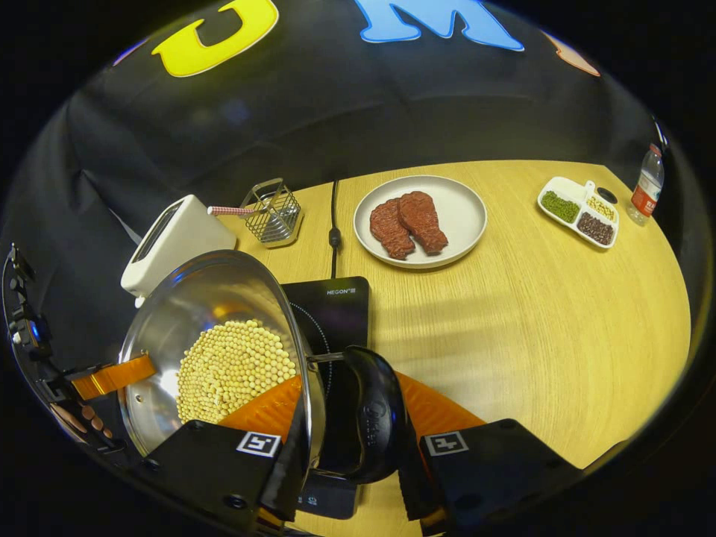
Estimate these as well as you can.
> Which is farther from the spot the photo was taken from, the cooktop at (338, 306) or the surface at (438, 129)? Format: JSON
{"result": "surface at (438, 129)"}
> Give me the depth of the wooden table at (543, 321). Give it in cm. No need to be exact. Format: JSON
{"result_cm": 22}
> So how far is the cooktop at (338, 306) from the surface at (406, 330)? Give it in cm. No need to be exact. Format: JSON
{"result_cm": 9}
